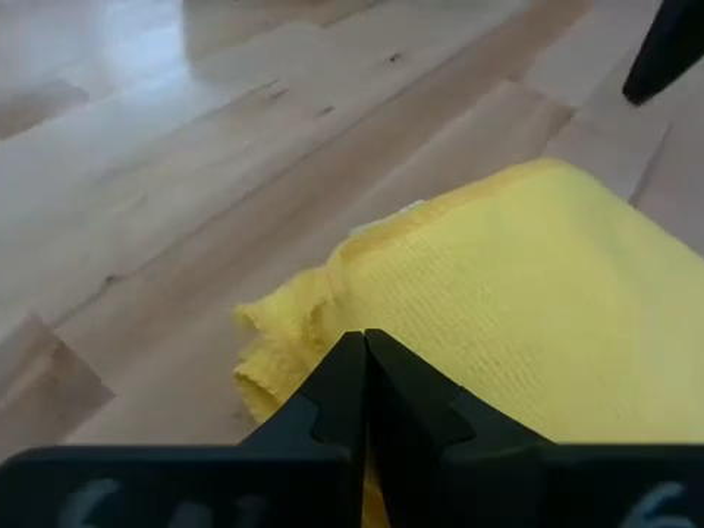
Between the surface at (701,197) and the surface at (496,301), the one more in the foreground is the surface at (496,301).
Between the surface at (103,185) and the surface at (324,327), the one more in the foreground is the surface at (324,327).
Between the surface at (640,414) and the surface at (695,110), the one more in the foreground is the surface at (640,414).
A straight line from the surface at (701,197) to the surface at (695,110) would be 0.09 meters long.
